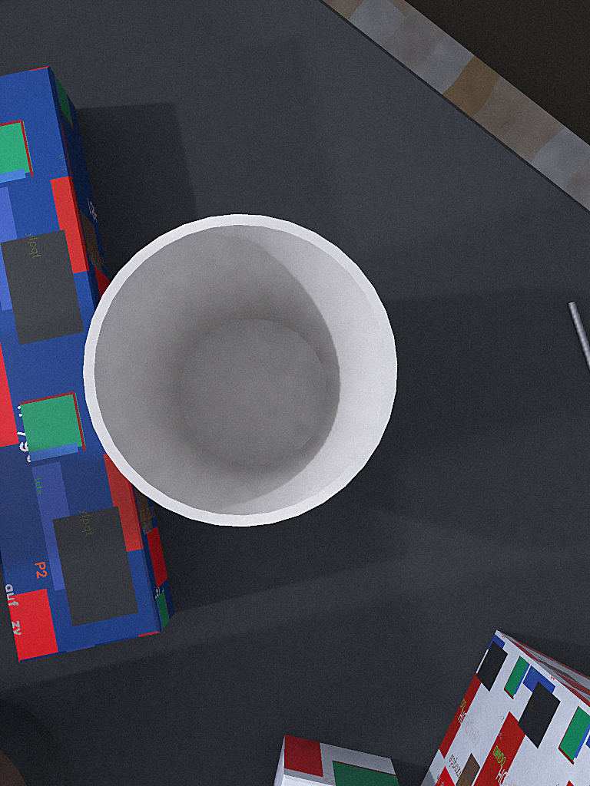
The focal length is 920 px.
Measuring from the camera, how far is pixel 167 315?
296 millimetres

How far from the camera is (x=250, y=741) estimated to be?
334mm

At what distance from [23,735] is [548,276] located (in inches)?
9.85

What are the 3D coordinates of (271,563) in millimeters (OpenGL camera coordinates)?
(-9, -63, -339)

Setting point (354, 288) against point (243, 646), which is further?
point (243, 646)

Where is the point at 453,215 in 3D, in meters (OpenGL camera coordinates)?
(0.060, 0.067, -0.348)

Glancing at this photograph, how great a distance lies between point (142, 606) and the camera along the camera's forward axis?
0.30 metres

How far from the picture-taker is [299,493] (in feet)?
0.86

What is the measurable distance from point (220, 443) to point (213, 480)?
0.146 feet

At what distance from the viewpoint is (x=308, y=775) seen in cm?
29.5

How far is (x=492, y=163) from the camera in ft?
1.15

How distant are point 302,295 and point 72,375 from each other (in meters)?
0.08

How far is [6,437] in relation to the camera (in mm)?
303

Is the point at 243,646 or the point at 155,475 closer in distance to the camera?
the point at 155,475

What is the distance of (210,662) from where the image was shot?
13.23 inches

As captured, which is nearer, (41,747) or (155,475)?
(155,475)

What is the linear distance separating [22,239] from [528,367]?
187 millimetres
